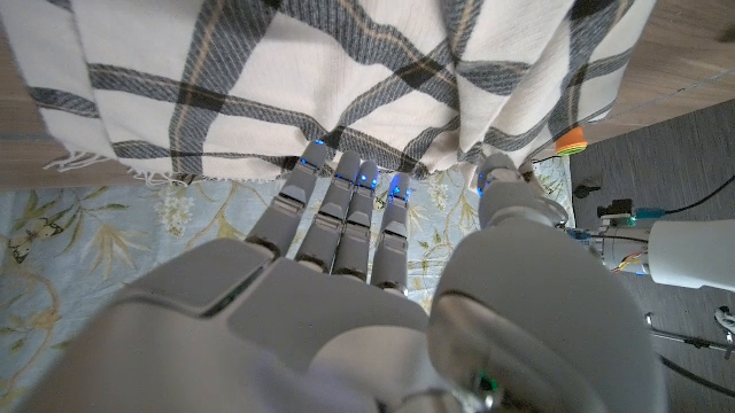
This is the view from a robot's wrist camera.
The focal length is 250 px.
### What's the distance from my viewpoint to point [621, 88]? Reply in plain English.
39 cm or so.

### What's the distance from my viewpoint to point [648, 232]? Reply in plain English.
32 cm or so.

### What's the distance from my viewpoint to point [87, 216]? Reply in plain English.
51 cm or so.

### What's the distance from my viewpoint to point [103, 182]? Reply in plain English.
50 cm or so.

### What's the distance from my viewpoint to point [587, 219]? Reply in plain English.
180 cm or so.

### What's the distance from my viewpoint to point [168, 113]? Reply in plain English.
28 cm or so.

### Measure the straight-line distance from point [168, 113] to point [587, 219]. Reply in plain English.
roughly 231 cm

